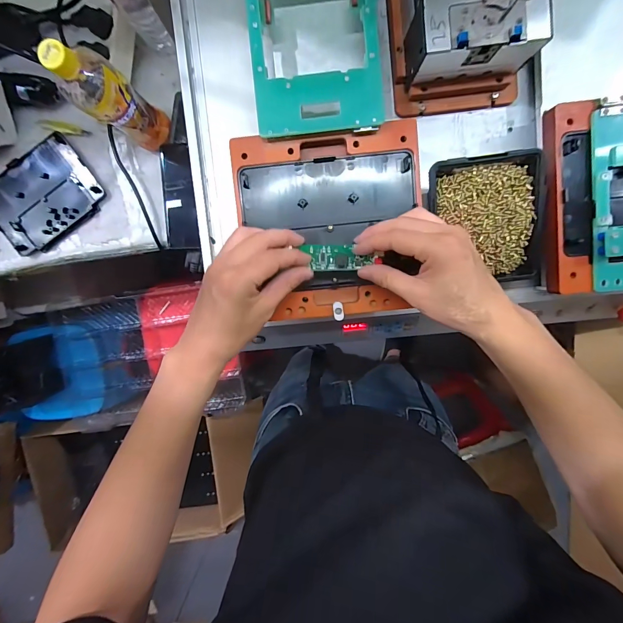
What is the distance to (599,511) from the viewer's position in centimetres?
28.1

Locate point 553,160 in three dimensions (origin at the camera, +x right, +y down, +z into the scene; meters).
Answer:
(0.258, -0.162, 0.347)

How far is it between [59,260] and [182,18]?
17.53 inches

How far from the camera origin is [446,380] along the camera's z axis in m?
1.23

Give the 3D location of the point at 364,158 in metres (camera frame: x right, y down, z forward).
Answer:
(0.056, -0.163, 0.342)

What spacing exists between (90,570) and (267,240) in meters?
0.31

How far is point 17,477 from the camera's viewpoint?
40.40 inches

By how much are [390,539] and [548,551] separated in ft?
0.55

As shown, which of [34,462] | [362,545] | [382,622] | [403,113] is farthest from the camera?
[34,462]

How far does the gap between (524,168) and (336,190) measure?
0.21 metres

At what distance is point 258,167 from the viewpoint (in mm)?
345

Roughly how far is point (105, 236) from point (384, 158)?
49.3 centimetres

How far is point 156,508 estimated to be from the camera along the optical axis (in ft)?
0.97

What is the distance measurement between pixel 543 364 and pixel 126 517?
1.223ft

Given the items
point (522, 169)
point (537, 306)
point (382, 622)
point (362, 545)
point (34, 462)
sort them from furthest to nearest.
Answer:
point (34, 462) > point (537, 306) > point (522, 169) > point (362, 545) > point (382, 622)

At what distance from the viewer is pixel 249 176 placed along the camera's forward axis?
347 millimetres

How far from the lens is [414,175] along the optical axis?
13.61 inches

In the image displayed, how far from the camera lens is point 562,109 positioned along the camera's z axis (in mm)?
334

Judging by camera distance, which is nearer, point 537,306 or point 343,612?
point 343,612

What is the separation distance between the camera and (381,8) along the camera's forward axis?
37.8 cm

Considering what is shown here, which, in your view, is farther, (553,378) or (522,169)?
(522,169)

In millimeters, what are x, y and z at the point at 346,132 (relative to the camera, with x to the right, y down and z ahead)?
(37, -190, 339)
